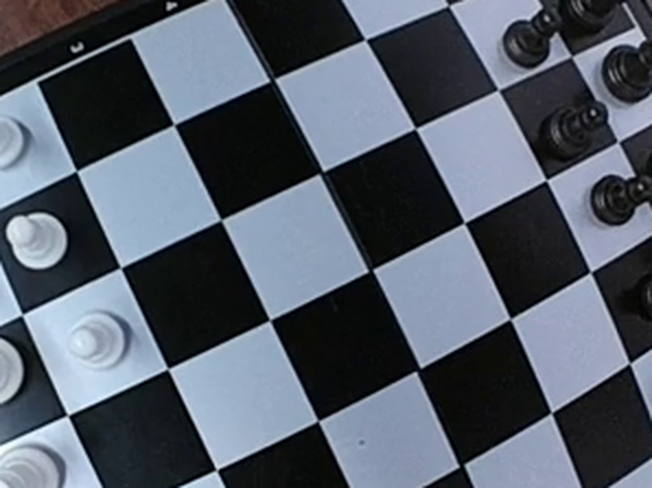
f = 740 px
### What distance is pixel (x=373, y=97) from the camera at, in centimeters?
22.1 centimeters

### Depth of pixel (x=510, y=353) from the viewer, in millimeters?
216 millimeters

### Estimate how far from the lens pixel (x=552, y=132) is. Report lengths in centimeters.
22.4 centimeters

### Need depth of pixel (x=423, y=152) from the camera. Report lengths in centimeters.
22.1 centimeters

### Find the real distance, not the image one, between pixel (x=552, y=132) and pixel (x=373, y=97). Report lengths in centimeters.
5.7 centimeters

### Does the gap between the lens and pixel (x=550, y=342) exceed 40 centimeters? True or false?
false

